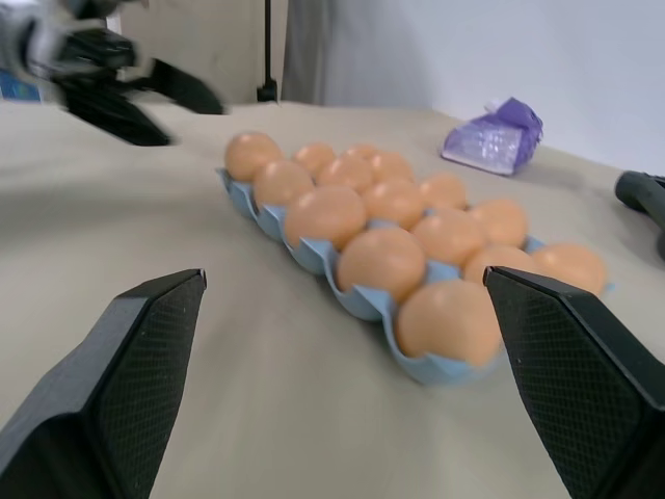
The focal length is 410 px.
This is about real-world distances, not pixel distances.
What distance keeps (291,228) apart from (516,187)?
365 mm

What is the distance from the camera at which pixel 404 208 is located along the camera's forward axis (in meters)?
0.267

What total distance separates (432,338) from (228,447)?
9.4 centimetres

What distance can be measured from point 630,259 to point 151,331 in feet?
1.283

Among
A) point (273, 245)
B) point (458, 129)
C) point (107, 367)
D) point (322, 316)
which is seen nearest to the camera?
point (107, 367)

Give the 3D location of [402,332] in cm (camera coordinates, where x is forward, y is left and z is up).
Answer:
(18.8, -3.5, -3.8)

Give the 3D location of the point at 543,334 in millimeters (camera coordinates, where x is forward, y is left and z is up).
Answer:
(77, -41, -16)

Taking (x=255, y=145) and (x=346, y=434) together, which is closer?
(x=346, y=434)

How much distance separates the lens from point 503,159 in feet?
1.770

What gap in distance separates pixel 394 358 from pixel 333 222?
0.082 meters

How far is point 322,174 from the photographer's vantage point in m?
0.313

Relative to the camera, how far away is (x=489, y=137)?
54.6 centimetres

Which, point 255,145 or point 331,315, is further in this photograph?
point 255,145

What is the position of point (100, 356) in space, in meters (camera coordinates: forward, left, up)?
(0.063, 0.035, -0.017)

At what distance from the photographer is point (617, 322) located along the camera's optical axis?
68 mm

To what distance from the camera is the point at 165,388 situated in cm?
7.7

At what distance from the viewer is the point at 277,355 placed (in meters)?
0.197

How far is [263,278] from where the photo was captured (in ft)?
0.850

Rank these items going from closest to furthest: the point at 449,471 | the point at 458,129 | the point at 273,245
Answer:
the point at 449,471 < the point at 273,245 < the point at 458,129

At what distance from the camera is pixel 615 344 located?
64 mm

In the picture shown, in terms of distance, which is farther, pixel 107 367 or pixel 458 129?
pixel 458 129

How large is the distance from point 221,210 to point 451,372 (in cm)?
23.3

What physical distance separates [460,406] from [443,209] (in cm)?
12.3
